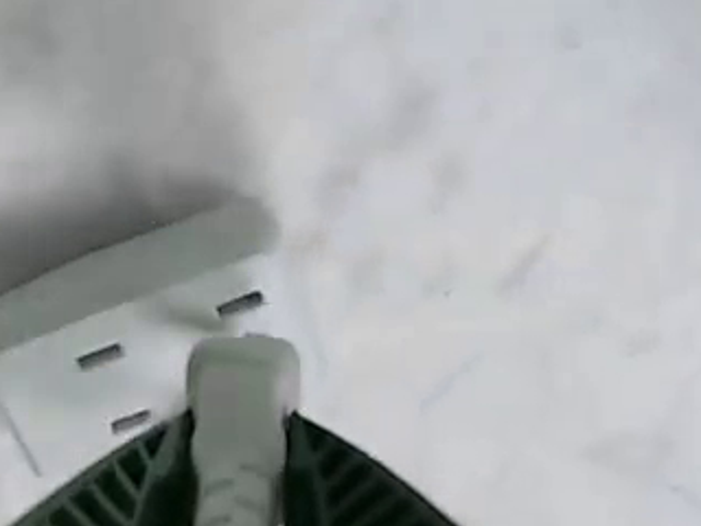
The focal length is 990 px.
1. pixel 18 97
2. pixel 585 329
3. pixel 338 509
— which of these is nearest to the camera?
pixel 338 509

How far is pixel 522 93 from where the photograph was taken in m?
0.18

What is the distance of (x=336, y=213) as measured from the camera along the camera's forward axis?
17.5cm

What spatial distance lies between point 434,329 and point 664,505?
6.9cm

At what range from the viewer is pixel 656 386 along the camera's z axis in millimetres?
205

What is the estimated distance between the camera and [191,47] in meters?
0.16

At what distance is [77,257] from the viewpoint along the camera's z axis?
164 mm

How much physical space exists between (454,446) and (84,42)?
103 millimetres

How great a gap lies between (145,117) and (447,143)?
53mm

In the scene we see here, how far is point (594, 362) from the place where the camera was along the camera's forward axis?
7.84 inches

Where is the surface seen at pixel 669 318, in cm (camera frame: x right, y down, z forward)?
(6.2, 1.1, 20.1)

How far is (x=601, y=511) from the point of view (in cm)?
21.0

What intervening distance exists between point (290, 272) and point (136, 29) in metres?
0.05

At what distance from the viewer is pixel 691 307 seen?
202mm

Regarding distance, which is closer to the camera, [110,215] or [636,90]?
[110,215]

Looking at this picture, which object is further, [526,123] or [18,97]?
[526,123]

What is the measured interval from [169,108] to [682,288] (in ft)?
0.35

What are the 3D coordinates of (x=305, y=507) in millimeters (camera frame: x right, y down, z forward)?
(-5, 29, 118)

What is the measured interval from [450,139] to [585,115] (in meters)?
0.03

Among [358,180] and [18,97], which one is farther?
[358,180]

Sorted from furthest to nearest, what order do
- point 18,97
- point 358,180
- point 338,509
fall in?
point 358,180 → point 18,97 → point 338,509

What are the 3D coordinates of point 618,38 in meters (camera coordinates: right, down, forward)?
(0.047, -0.040, 0.180)

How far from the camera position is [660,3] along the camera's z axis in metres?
0.18
